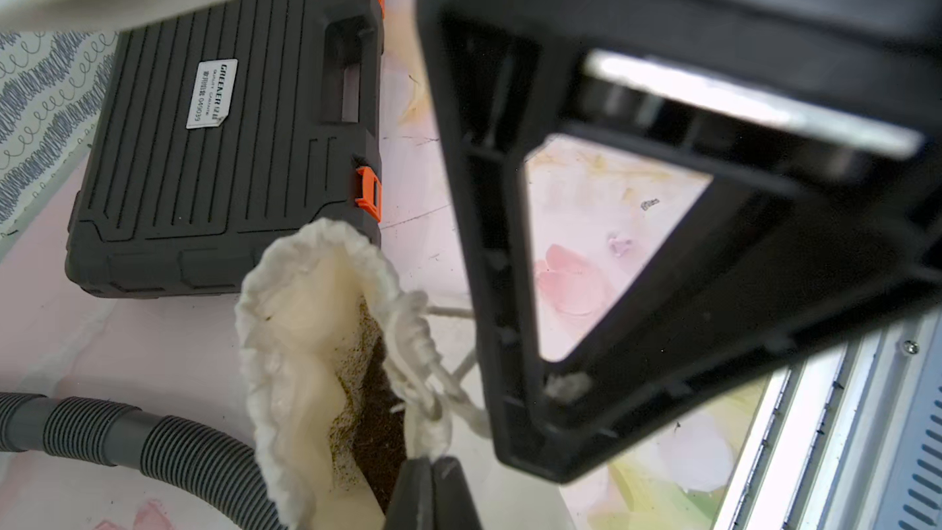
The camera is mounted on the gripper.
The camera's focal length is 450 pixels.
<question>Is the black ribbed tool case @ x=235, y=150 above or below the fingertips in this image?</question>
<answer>above</answer>
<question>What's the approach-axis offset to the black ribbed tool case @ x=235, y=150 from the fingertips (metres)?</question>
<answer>0.324 metres</answer>
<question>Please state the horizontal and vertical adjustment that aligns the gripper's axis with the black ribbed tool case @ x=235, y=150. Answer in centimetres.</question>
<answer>left 17.5 centimetres, down 3.0 centimetres</answer>
